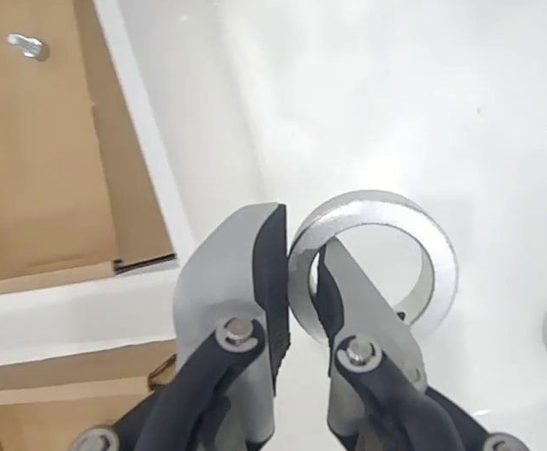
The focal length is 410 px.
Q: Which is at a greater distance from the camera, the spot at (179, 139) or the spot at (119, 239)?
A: Ranking the spot at (179, 139) and the spot at (119, 239) by depth, the farther comes out as the spot at (119, 239).
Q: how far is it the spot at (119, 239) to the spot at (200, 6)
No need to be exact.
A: The distance from the spot at (119, 239) to the spot at (200, 6) is 148 mm.
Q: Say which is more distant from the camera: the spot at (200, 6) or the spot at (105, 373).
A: Depth comparison of the spot at (200, 6) and the spot at (105, 373): the farther is the spot at (200, 6).
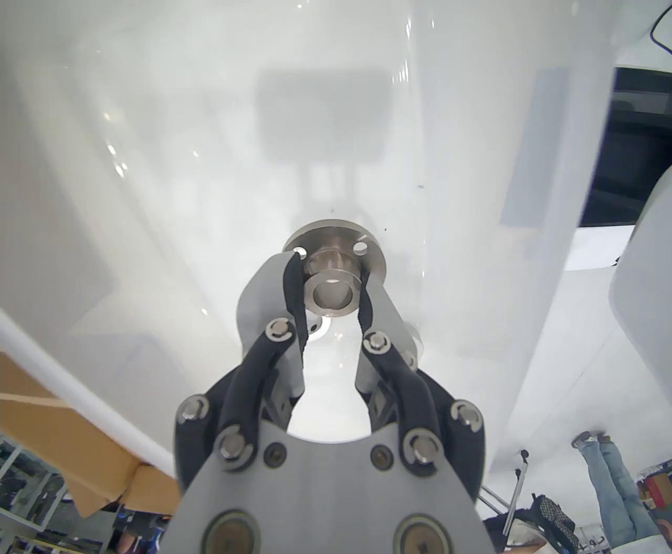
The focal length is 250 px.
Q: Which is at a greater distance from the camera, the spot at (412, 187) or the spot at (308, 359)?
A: Ranking the spot at (412, 187) and the spot at (308, 359) by depth, the farther comes out as the spot at (308, 359).
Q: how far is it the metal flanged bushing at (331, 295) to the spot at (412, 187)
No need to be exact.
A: The distance from the metal flanged bushing at (331, 295) to the spot at (412, 187) is 80 mm.
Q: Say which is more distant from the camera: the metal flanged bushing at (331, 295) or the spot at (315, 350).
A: Depth comparison of the metal flanged bushing at (331, 295) and the spot at (315, 350): the farther is the spot at (315, 350).
